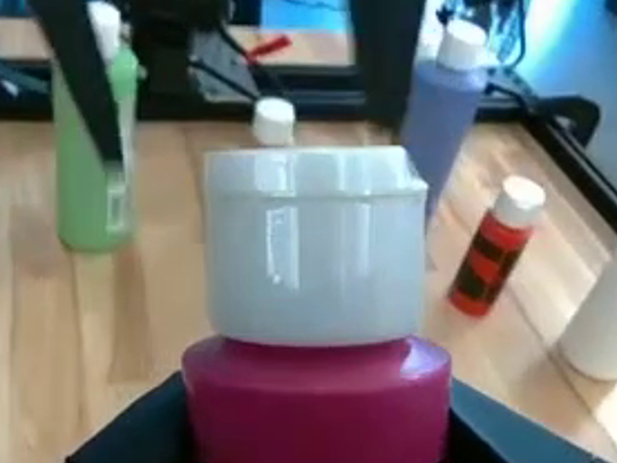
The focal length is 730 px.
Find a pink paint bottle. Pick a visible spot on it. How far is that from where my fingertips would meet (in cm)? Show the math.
Where the fingertips would meet: at (323, 404), depth ≈ 10.9 cm
Pink paint bottle: at (318, 385), depth ≈ 7.9 cm
Forward = object depth − fingertip depth = 7.9 − 10.9 = -3.0 cm
Right of the fingertips ≈ -0.3 cm
Down from the fingertips ≈ -0.7 cm
Straight-line distance = √(forward² + right² + down²) = √((-3.0)² + (-0.3)² + (-0.7)²) = 3.1 cm
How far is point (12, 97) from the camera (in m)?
0.59
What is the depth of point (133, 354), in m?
0.45
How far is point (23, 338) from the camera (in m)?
0.44
